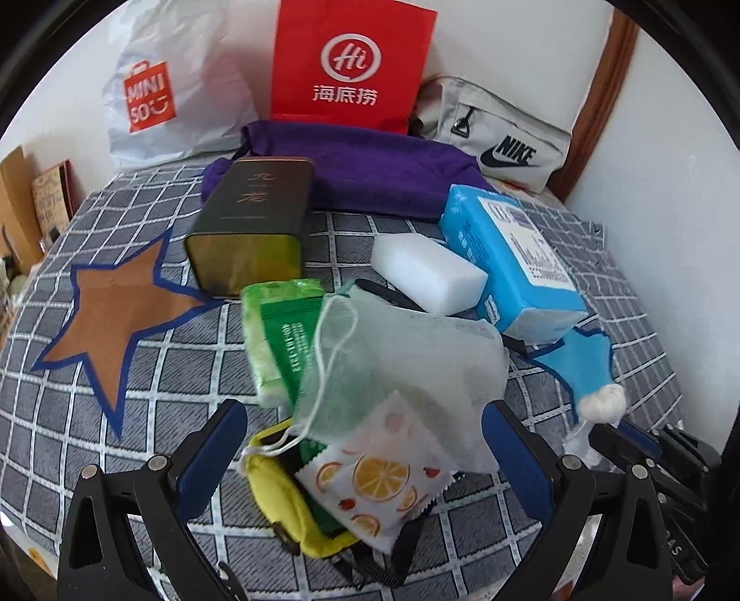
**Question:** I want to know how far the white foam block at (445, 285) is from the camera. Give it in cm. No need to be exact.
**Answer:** 18 centimeters

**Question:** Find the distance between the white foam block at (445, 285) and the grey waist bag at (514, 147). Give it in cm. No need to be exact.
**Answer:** 43 centimeters

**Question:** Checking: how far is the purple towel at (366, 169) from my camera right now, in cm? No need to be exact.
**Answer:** 35 centimeters

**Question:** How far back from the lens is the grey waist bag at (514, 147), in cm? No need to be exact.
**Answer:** 39 centimeters

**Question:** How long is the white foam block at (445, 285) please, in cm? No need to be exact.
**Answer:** 9 centimeters

